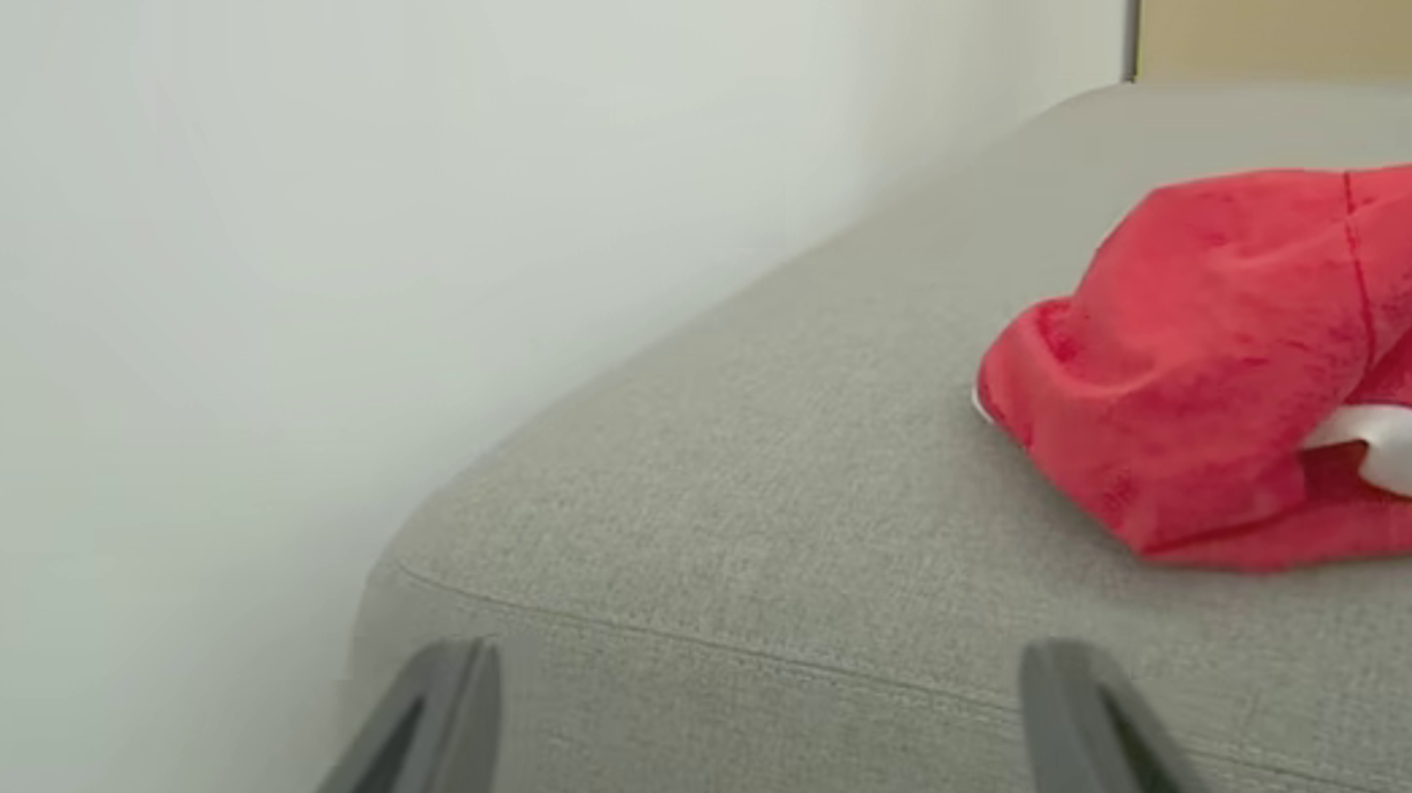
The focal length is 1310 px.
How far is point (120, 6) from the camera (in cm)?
56.5
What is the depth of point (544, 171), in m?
0.823
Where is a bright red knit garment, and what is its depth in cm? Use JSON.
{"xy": [1294, 376], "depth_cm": 37.0}
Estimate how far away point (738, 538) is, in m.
0.461
